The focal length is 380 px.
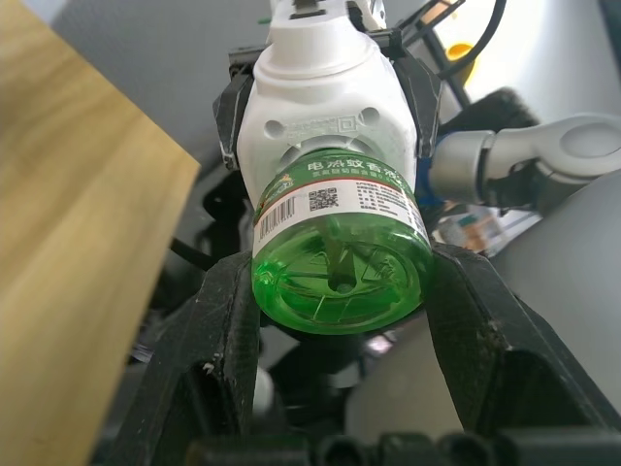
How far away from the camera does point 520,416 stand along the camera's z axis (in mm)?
63

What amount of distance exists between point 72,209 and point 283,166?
357 mm

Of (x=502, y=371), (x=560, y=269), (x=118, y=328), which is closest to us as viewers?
(x=502, y=371)

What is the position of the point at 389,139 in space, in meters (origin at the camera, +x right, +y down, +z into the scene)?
(0.023, -0.027, 0.110)

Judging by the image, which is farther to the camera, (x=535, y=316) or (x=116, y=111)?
(x=116, y=111)

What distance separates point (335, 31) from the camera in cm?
10.1

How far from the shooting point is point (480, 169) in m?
0.304

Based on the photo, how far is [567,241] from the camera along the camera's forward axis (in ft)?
0.752

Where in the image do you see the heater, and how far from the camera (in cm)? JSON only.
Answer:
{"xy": [320, 108], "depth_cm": 10.7}

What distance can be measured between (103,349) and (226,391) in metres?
0.342

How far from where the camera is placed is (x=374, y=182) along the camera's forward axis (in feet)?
0.271

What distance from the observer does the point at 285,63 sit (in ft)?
0.344

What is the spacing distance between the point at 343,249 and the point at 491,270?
3.0 cm

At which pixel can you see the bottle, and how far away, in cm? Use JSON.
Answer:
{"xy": [340, 252], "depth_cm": 7.8}

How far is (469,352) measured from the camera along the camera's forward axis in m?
0.069

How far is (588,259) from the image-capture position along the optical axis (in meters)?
0.215

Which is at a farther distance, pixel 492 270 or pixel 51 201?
pixel 51 201

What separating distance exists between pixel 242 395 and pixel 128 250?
401mm

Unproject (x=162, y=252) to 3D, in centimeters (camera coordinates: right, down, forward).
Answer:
(-17.8, 2.5, 46.9)
